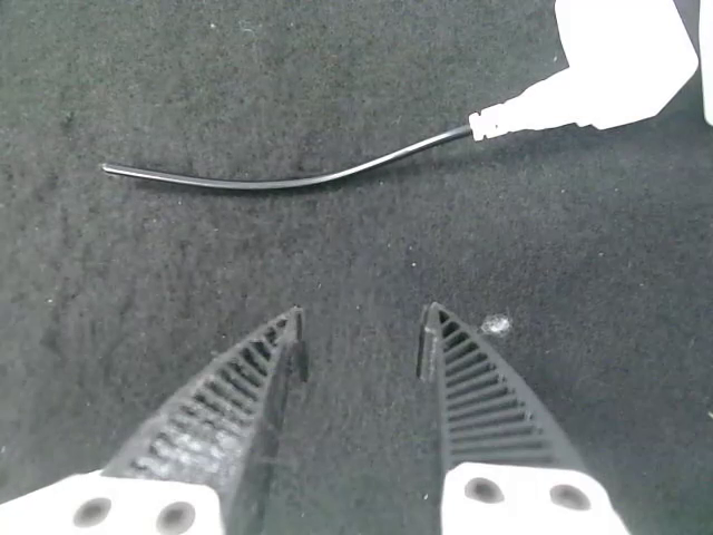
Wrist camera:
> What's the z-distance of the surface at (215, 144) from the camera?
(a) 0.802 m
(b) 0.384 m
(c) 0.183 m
c
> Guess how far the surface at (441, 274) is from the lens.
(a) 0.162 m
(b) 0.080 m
a
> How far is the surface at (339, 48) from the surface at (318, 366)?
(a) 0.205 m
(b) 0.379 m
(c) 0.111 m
c
